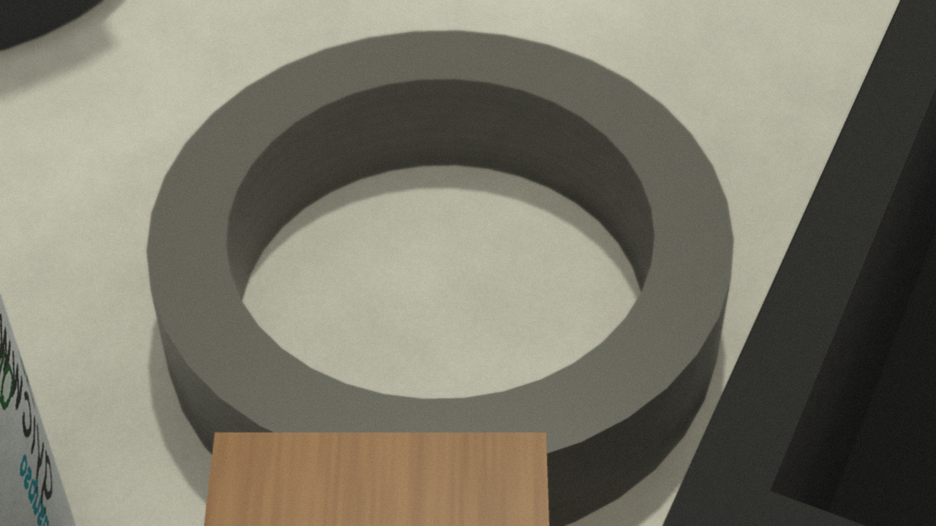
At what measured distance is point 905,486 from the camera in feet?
0.98

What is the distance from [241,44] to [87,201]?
5.4cm

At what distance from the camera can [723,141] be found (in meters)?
0.36

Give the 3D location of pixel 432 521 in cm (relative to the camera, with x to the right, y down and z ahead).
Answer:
(-0.5, 3.4, 23.2)

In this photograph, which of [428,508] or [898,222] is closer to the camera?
[898,222]

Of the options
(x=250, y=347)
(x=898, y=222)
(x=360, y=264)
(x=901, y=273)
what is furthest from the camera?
(x=360, y=264)

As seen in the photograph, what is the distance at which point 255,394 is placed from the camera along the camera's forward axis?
0.935 ft

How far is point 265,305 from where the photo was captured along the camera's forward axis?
1.078 feet

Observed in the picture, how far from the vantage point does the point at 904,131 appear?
189mm

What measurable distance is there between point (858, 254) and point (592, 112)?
0.15 metres

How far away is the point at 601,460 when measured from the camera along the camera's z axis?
0.29 meters

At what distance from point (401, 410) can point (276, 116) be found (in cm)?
7.3

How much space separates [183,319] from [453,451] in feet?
0.24

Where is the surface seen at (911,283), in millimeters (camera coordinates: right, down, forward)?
(79, 4, 308)

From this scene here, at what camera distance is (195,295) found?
0.980 ft

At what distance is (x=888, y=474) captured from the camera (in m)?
0.30

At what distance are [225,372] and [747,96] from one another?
5.36 inches

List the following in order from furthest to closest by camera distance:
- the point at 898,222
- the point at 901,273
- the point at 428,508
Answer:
the point at 901,273, the point at 428,508, the point at 898,222

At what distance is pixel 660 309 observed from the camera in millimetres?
297

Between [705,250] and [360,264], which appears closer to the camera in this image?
[705,250]

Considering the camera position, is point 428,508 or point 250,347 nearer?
point 428,508

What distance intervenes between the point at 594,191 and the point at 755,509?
0.600ft

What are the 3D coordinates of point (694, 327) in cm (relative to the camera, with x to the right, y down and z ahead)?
(3.8, 1.1, 29.4)
